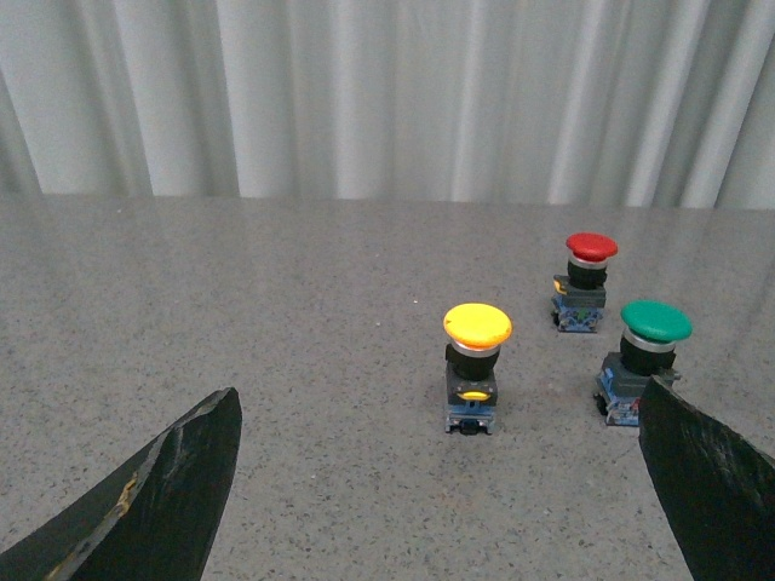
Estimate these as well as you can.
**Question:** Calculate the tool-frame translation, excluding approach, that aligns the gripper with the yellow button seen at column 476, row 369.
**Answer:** right by 4.2 centimeters, then down by 10.3 centimeters

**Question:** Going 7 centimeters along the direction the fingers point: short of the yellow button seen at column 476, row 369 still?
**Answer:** yep

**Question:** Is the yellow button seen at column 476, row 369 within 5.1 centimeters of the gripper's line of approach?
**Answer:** nope

